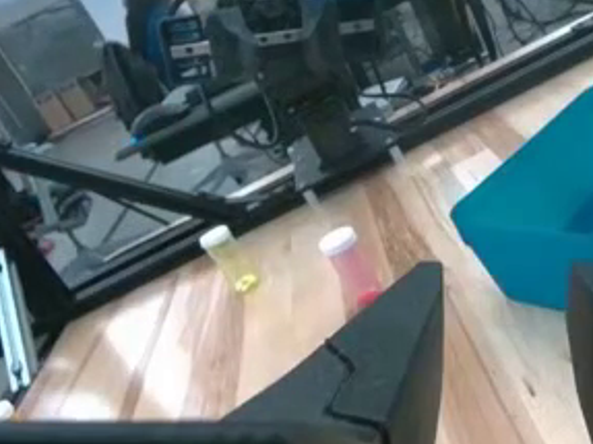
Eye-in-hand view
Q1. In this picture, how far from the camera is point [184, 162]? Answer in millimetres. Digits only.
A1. 1335

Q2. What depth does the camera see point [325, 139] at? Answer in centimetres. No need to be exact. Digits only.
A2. 76

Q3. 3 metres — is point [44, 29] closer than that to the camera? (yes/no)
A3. no

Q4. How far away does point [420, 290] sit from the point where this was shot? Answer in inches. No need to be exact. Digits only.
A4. 4

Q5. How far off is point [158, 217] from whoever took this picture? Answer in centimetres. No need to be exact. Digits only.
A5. 92

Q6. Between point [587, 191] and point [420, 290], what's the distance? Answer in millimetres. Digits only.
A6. 408

